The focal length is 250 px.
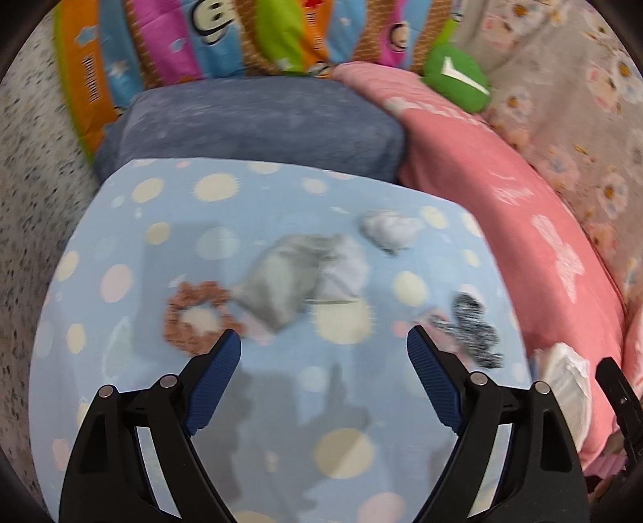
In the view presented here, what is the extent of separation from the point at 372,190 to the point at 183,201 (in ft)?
0.905

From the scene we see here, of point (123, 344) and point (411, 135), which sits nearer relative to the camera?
point (123, 344)

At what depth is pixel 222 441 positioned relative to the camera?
0.501 feet

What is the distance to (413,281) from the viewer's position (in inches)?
11.25

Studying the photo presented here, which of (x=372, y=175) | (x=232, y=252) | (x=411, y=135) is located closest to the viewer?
(x=232, y=252)

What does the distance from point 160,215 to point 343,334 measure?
0.848ft

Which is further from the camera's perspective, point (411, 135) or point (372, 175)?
point (372, 175)

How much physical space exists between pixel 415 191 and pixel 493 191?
207 millimetres

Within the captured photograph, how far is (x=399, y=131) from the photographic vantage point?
1.940 feet

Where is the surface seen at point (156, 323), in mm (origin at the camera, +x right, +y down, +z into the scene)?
(-159, 60, 192)

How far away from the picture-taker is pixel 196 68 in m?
0.482

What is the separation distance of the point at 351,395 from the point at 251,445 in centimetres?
9.9

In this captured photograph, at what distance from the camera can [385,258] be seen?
29.5cm

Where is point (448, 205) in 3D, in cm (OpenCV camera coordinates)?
(23.7, -10.4, 41.2)

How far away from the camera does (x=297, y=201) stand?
1.038 feet

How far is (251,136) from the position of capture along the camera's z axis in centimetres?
41.5

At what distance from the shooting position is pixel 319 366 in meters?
0.209

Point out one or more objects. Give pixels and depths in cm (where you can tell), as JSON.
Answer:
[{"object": "brown ruffled ring-shaped scrunchie", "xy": [197, 322]}, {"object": "crumpled grey wrapper", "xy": [281, 278], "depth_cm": 21.6}, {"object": "light-blue polka-dot cloth-covered worktop", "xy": [281, 406], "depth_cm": 18.2}, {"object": "black-and-white speckled fabric strip", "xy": [472, 330], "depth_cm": 25.0}, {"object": "small white crumpled tissue ball", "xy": [388, 229], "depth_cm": 27.9}]
